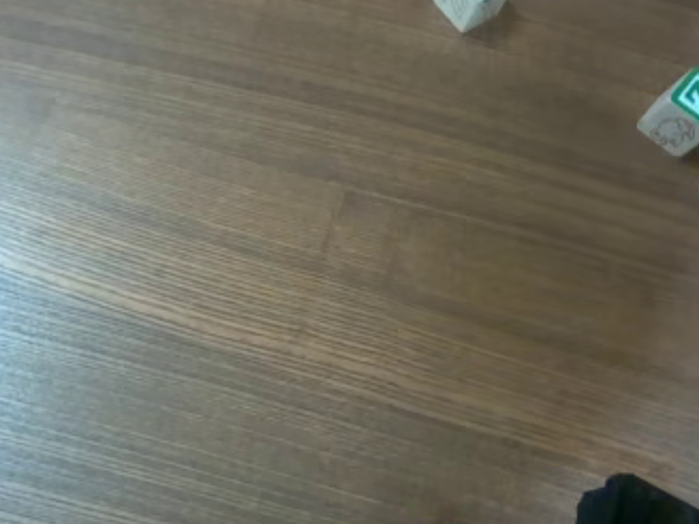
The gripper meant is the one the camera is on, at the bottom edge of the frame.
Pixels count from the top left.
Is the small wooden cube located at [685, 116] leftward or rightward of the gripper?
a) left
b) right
b
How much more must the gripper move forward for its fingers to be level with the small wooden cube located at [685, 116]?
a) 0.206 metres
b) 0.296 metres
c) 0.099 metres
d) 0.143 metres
b
